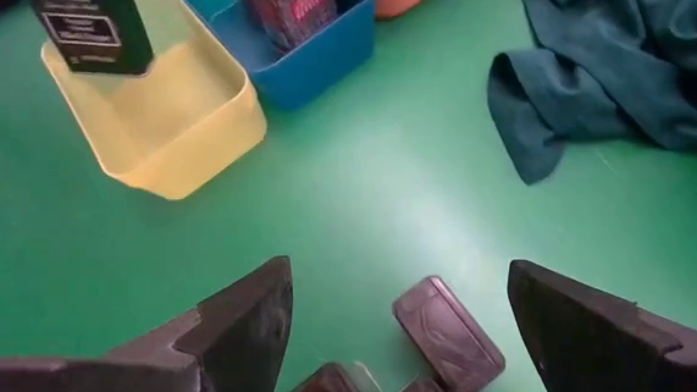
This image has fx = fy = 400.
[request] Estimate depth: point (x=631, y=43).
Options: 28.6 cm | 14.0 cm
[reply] 28.6 cm
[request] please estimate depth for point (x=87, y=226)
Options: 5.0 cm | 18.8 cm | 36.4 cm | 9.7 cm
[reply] 36.4 cm
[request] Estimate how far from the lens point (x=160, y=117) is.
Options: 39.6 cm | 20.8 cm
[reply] 39.6 cm
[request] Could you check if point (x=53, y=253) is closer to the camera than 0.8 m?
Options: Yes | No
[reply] Yes
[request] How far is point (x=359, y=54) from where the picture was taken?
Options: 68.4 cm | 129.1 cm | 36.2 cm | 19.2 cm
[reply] 36.2 cm
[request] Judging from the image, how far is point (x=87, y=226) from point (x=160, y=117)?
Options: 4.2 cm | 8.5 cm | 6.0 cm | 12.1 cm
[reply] 12.1 cm
